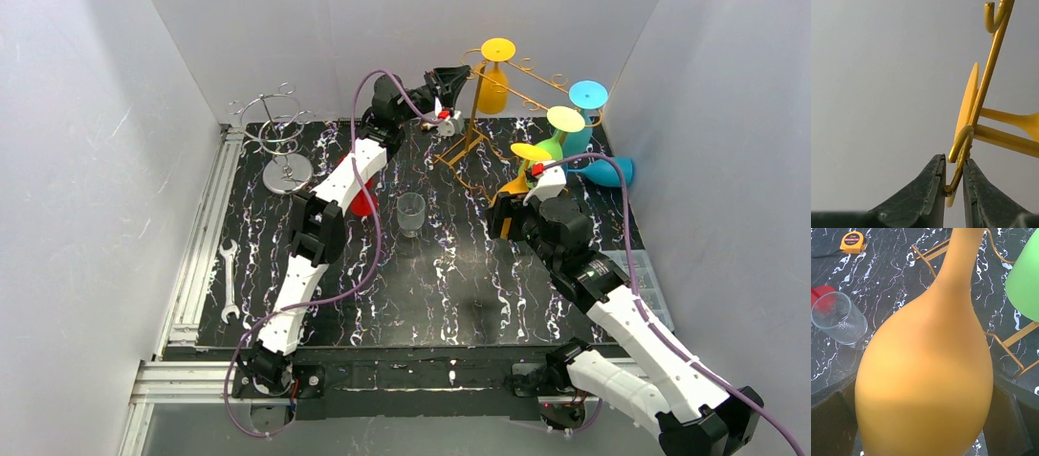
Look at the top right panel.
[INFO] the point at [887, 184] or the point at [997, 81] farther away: point at [997, 81]
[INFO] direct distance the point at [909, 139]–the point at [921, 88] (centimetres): 8
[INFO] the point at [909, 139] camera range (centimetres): 38
